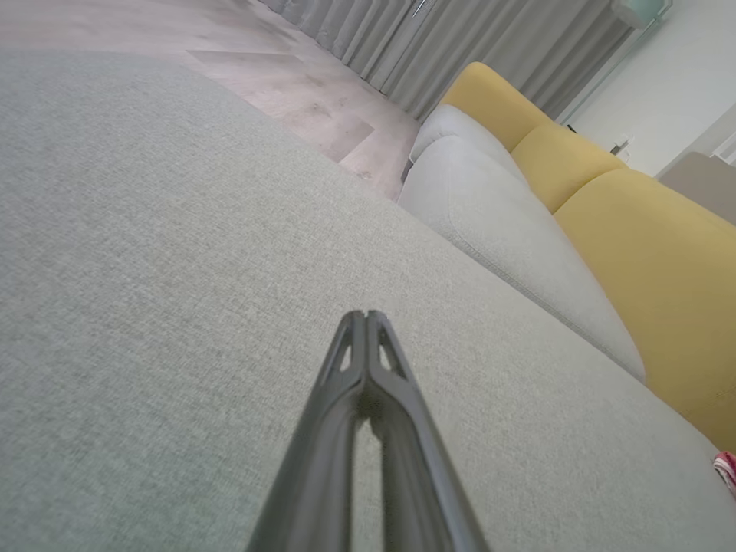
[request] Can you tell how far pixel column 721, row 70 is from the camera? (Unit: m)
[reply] 1.690 metres
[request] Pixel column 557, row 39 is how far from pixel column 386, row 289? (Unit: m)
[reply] 3.627 metres
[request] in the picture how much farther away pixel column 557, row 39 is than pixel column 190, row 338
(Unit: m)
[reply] 2.832 metres
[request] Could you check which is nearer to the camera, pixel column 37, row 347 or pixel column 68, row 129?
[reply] Pixel column 37, row 347
